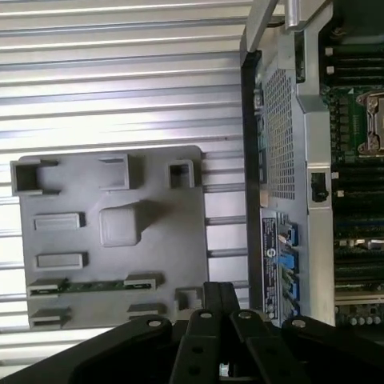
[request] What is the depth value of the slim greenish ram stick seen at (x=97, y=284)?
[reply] 0.372 m
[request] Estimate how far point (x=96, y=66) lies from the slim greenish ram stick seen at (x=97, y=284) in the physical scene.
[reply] 0.263 m
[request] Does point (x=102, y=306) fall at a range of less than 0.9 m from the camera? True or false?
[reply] true
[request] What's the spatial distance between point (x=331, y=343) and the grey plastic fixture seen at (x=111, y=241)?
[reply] 0.176 m
